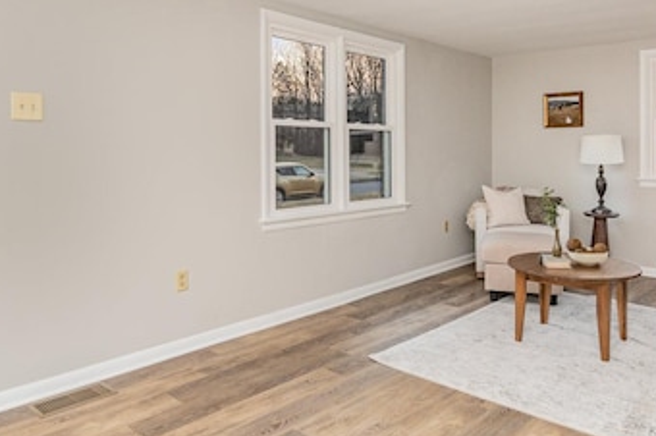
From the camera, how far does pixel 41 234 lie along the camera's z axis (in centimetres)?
290

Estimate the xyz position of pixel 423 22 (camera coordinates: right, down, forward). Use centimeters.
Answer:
(79, -159, 441)

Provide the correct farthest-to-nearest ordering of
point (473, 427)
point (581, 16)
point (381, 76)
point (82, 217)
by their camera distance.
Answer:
1. point (381, 76)
2. point (581, 16)
3. point (82, 217)
4. point (473, 427)

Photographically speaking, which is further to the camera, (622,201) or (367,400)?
(622,201)

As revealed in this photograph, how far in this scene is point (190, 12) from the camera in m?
3.37

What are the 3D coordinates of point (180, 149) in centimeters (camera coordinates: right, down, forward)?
(-86, -41, 340)

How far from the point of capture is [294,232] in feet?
13.5

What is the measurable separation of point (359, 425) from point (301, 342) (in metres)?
1.13

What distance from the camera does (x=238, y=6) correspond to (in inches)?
142

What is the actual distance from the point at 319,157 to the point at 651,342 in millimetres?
2589

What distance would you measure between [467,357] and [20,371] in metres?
2.29

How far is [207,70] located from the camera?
3477 millimetres

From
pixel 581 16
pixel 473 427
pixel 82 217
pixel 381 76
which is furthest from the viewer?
pixel 381 76

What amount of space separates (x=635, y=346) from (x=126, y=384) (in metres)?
2.89

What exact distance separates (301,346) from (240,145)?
4.36 feet

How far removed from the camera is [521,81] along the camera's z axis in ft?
18.8

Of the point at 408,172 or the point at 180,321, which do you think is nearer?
the point at 180,321

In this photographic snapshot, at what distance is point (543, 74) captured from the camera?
5.56 meters

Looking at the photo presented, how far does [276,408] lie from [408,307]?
70.3 inches

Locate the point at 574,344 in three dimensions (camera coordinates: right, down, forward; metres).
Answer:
(1.51, 0.76, 3.38)

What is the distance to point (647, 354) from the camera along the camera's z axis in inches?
125

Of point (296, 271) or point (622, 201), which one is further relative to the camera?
point (622, 201)

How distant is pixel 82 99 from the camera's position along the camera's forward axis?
2.98 metres
